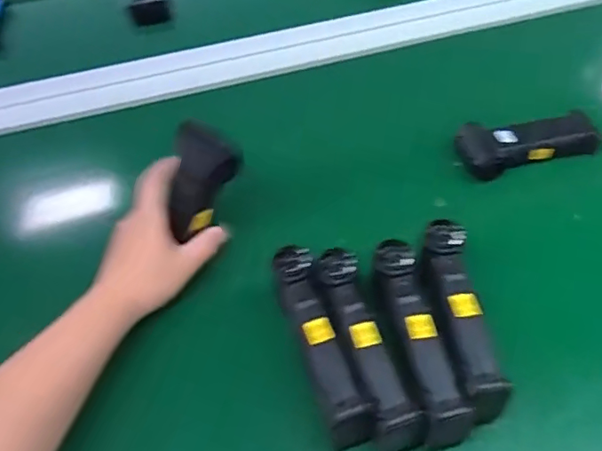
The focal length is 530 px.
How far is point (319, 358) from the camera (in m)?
0.416
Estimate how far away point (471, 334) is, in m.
0.412
